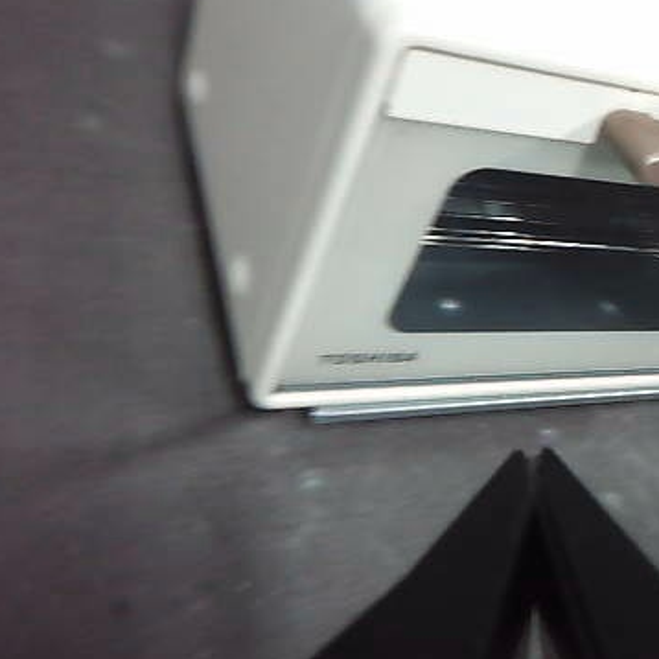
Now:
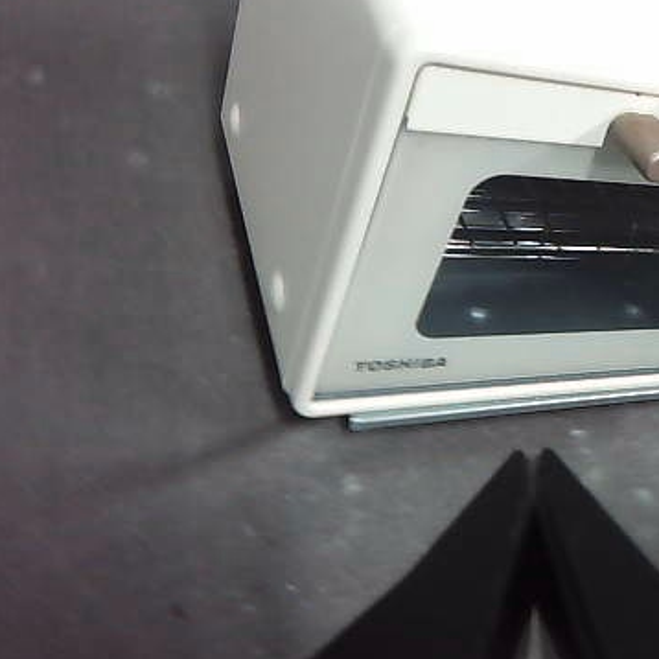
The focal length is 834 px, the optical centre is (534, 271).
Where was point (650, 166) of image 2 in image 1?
[643, 168]
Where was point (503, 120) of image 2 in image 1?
[490, 110]
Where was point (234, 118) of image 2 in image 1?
[197, 86]
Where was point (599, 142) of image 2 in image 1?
[589, 139]
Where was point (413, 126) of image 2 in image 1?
[394, 112]
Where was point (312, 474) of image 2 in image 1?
[267, 468]
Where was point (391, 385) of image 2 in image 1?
[355, 379]
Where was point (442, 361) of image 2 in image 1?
[412, 356]
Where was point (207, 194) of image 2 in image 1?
[167, 164]
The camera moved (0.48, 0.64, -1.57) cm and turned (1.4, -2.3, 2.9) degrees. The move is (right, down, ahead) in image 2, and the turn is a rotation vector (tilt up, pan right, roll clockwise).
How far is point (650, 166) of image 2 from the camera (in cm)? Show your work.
Match in image 1: (643, 168)
Lens distortion: small
Without the rotation = (643, 168) rotated by (-1.4, 2.3, -2.9) degrees = (672, 182)
Parallax in x = 672 - 650 = 22 px
Pixels from centre = 672 - 534 = 138 px
Depth = (focal length · move right - pixels from centre · move ahead) / parallax = (834 · 0.48 - 138 · (-1.57)) / 22 = (400.32 - (-216.66)) / 22 = 616.98 / 22 = 28.0 cm
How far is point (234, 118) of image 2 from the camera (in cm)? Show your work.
Match in image 1: (197, 86)
Lens distortion: small
Without the rotation = (197, 86) rotated by (-1.4, 2.3, -2.9) degrees = (229, 126)
Parallax in y = 126 - 118 = 8 px, too small to triangulate
Depth ≈ 43.0 cm
